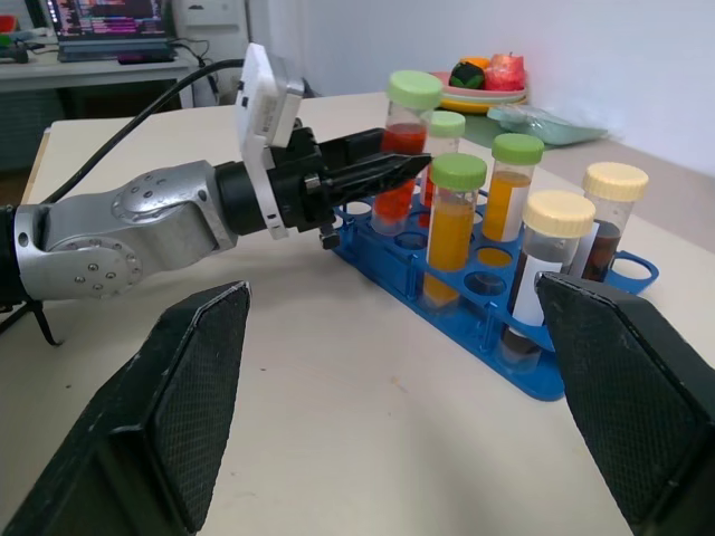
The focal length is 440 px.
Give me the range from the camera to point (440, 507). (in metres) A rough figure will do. That's 0.21 m.
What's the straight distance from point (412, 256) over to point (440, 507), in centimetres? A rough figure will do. roughly 16 cm
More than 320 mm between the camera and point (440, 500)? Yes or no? No.
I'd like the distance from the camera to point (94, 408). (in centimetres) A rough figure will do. About 6 cm.
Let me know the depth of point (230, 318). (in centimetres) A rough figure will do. The depth is 9 cm.
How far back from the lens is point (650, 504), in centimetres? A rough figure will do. It's about 6 cm away.
